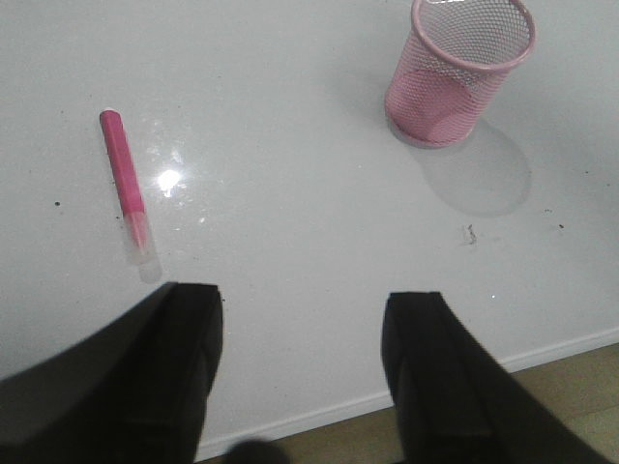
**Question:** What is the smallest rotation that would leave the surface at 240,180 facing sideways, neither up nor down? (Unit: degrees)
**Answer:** 90°

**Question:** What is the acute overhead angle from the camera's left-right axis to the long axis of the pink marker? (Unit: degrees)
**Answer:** 69°

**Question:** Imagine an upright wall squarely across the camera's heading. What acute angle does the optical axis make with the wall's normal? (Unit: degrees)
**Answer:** 66°

